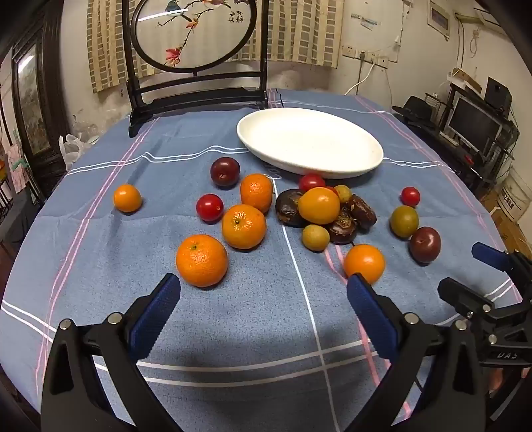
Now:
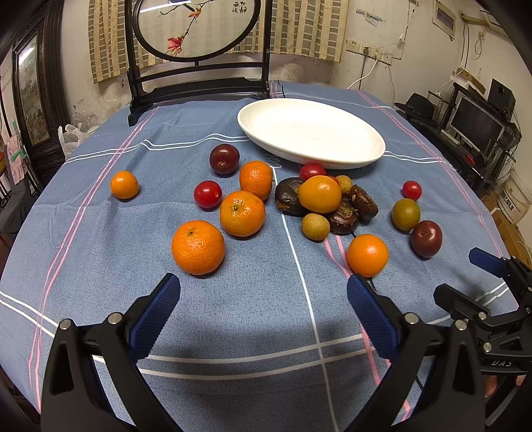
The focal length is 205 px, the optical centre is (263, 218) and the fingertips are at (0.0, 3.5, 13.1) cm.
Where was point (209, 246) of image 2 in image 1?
[212, 260]
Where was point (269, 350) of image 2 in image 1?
[272, 358]
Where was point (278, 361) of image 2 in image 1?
[281, 368]
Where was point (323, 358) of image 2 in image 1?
[324, 364]
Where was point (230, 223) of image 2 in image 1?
[232, 236]
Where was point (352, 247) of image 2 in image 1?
[351, 256]
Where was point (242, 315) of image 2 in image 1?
[245, 325]
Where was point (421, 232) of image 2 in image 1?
[420, 239]
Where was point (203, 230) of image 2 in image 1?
[206, 244]
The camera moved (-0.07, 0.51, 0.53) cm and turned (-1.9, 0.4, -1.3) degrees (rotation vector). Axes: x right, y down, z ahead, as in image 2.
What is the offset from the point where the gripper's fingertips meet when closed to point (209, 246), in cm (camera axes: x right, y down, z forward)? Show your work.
Same point in image 1: (212, 260)
Lens distortion: small
Corrected for the turn = (212, 260) rotated by (1.9, -0.4, 1.3) degrees = (210, 252)
Shift in y = 252 - 246 = 6 px, too small to triangulate
Depth by eye ~ 15.0 cm
Right of the camera ~ -4.1 cm
Down from the camera ~ 2.1 cm
Offset = (right, down, depth) - fingertips = (-4.1, 2.1, 15.0) - (0.0, 3.5, 13.1) = (-4.1, -1.4, 1.9) cm
Between the fingers? no
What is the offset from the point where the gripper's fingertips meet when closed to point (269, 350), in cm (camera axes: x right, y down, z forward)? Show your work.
Same point in image 1: (272, 358)
Lens distortion: too large to triangulate
Depth by eye ~ 12.6 cm
Right of the camera ~ 0.5 cm
Down from the camera ~ 9.5 cm
Offset = (right, down, depth) - fingertips = (0.5, 9.5, 12.6) - (0.0, 3.5, 13.1) = (0.5, 6.0, -0.5) cm
Between the fingers? no
